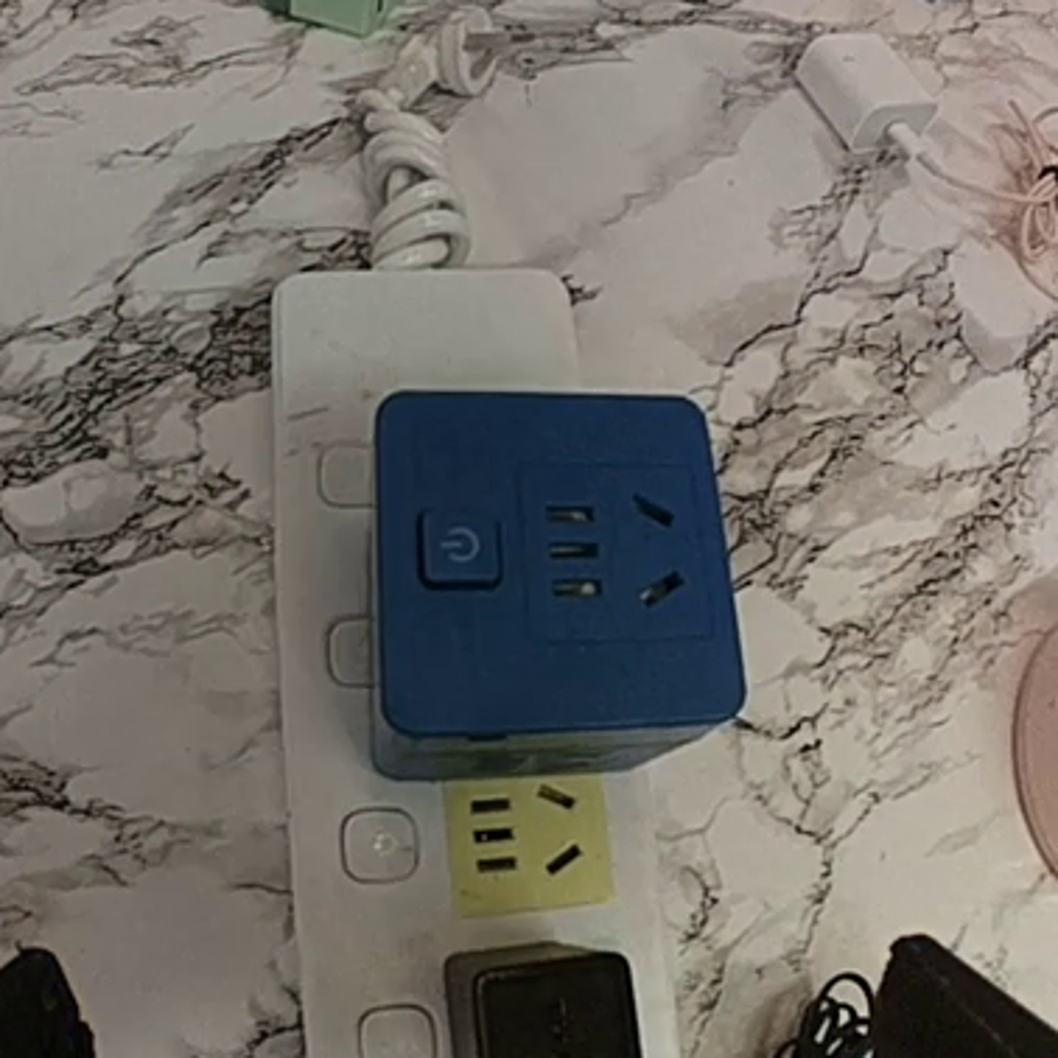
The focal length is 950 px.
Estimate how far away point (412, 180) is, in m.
0.27
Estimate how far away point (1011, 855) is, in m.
0.23
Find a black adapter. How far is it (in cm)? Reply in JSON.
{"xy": [547, 1048], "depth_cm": 13.2}
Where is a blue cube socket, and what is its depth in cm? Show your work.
Location: (552, 558)
Endpoints: (376, 586), (731, 586)
Size in the image = 731 - 376 = 355 px
Real size: about 5.8 cm
Depth = focal length * real size / size in the image = 950 * 5.8 / 355 = 15.5 cm
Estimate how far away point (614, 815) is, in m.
0.19
